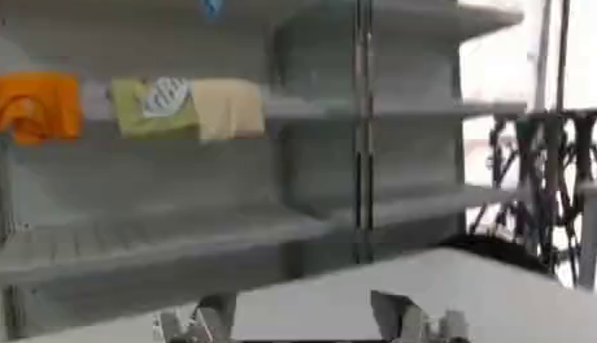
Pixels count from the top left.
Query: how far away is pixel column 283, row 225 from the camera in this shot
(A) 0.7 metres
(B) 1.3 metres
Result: (B)
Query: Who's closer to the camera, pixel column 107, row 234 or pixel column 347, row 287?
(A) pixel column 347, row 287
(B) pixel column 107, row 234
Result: (A)
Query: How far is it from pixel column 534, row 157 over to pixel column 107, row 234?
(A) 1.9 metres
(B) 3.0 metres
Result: (A)
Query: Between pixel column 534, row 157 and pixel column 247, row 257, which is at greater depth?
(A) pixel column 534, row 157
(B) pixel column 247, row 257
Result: (A)
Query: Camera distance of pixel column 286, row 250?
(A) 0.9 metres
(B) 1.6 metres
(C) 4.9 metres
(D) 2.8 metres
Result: (B)
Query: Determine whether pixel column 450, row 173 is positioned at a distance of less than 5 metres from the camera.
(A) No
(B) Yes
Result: (B)
